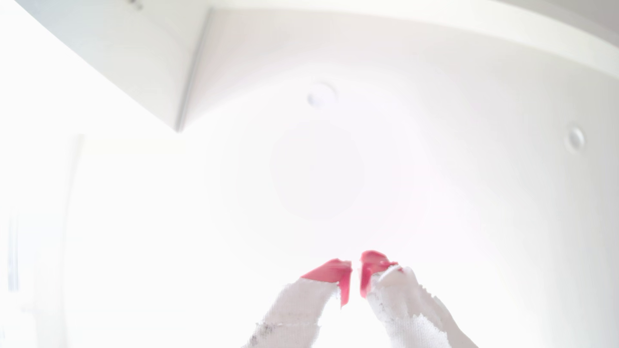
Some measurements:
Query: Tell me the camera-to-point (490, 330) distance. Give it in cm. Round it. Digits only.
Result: 38
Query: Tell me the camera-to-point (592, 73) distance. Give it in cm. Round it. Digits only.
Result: 39
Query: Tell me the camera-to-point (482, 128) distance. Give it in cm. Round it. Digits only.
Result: 40
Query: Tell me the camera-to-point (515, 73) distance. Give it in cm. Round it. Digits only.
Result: 40
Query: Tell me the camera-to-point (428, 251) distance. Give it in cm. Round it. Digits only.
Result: 39
